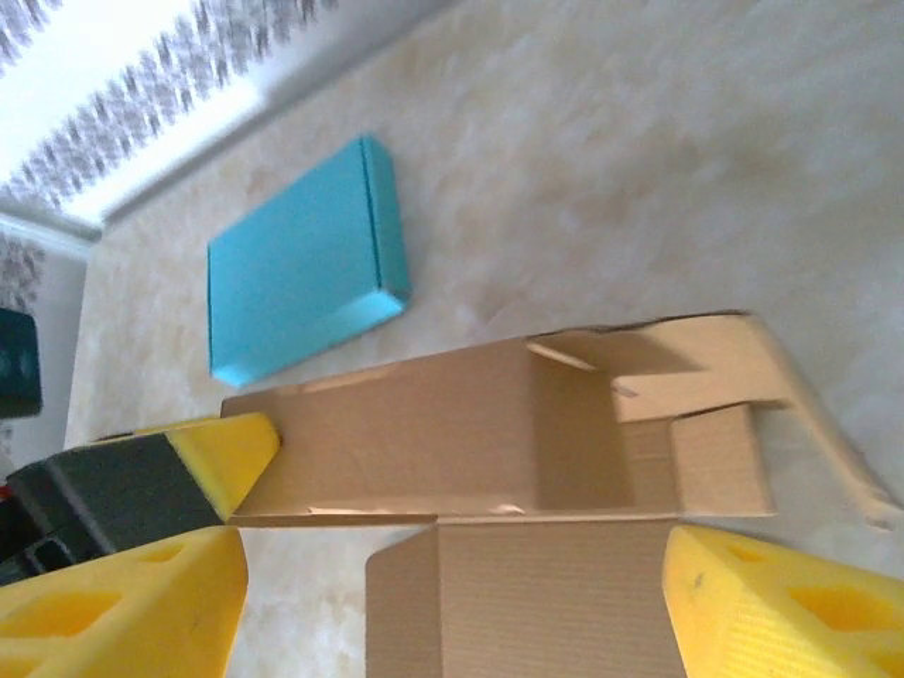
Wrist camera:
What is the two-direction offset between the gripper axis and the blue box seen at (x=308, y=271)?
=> You'd move 4.2 in left and 2.3 in down.
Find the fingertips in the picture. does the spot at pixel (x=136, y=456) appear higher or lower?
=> The spot at pixel (x=136, y=456) is higher in the picture.
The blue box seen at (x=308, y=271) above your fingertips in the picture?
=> Yes.
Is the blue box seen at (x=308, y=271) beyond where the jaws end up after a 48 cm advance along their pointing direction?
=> No
